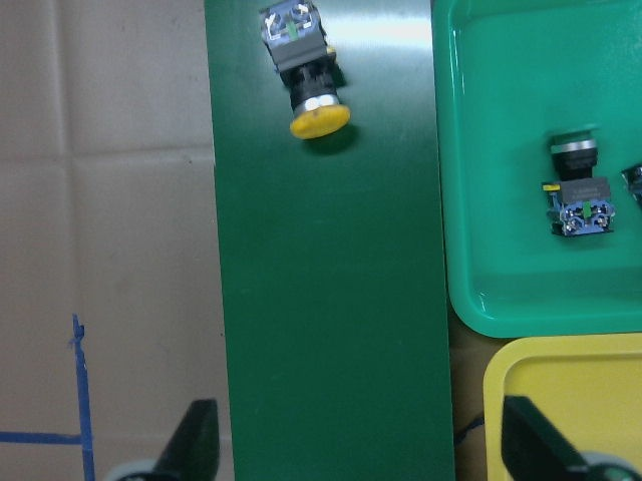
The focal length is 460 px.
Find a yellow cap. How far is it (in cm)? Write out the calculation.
Location: (317, 122)
Edges: (291, 131), (350, 111)
Span in pixels = sqrt((350 - 291)^2 + (131 - 111)^2) = 62 px
True span ≈ 3.9 cm
Depth = focal length * true span / span in pixels = 460 * 3.9 / 62 = 28.9 cm
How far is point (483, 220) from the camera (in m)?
0.359
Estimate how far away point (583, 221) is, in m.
0.323
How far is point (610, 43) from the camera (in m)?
0.341
